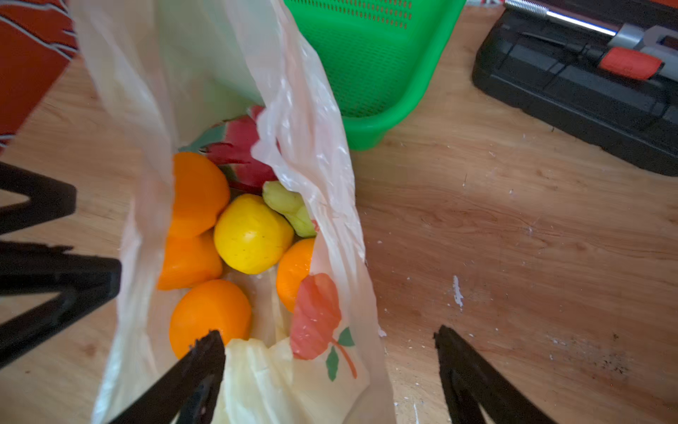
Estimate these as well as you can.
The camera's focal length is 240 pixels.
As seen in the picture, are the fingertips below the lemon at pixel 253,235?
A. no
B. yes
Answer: B
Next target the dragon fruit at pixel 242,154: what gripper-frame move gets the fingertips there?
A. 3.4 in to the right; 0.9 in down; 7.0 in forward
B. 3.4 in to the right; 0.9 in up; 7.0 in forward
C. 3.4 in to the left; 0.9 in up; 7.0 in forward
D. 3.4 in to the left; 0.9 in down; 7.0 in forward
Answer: C
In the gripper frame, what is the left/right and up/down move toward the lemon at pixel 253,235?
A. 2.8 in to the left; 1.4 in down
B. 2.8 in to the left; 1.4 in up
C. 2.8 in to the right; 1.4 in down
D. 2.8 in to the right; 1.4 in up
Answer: A
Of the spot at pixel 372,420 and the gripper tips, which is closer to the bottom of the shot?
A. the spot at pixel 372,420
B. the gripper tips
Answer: A
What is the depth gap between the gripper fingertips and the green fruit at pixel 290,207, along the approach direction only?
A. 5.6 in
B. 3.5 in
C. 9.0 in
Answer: A
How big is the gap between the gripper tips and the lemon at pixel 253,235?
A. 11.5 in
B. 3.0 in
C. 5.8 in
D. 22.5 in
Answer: C
